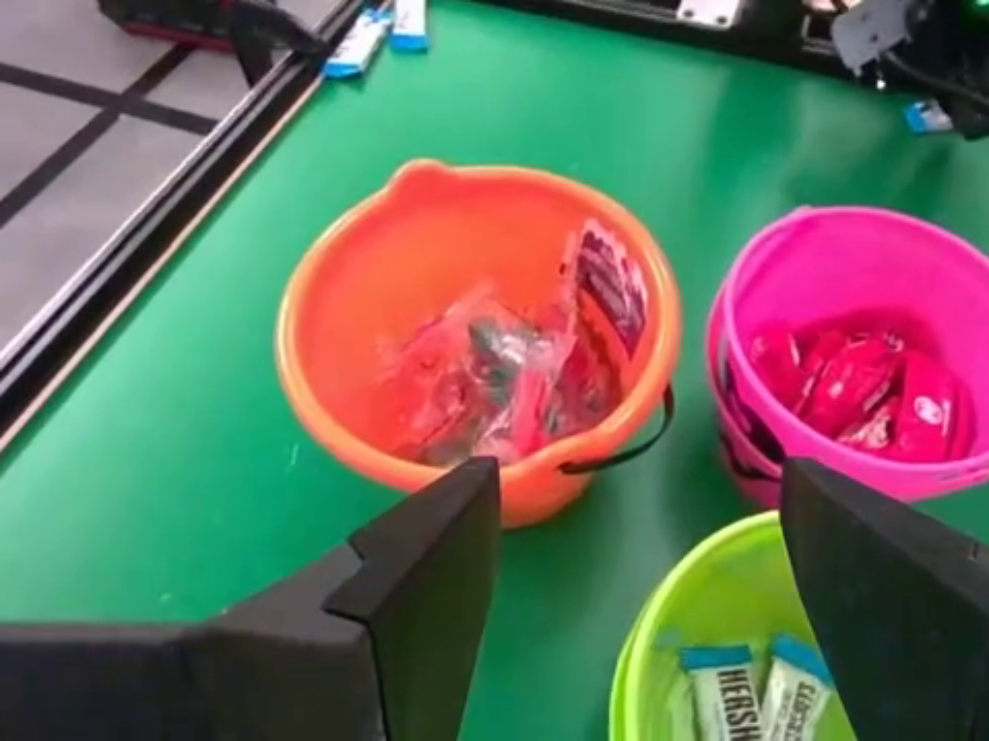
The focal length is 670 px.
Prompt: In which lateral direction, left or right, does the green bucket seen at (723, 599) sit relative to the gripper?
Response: With the gripper as reference, the green bucket seen at (723, 599) sits to the right.

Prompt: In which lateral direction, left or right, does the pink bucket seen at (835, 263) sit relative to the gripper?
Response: With the gripper as reference, the pink bucket seen at (835, 263) sits to the right.

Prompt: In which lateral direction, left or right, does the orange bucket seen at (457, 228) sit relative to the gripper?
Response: With the gripper as reference, the orange bucket seen at (457, 228) sits to the left.

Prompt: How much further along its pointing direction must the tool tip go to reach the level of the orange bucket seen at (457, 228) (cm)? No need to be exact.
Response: Only counting the approach direction, the orange bucket seen at (457, 228) is forward of the fingertip plane by 25 centimeters.

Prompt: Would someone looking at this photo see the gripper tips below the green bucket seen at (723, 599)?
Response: No.

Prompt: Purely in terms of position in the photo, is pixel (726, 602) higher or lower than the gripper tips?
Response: Pixel (726, 602) is lower in the photo.

